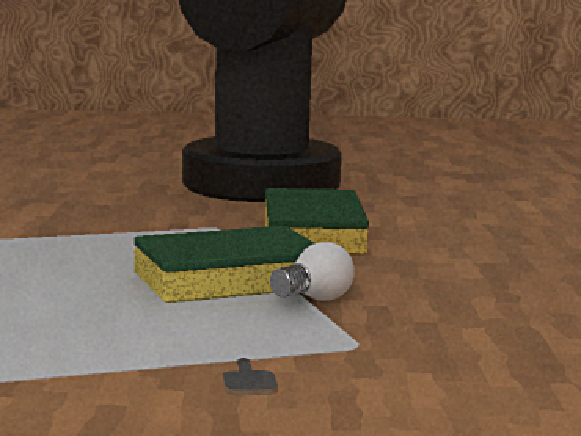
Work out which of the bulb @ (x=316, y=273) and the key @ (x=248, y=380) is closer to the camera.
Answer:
the key
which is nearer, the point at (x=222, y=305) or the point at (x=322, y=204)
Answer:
the point at (x=222, y=305)
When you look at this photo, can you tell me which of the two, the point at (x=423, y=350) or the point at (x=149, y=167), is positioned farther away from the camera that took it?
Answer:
the point at (x=149, y=167)
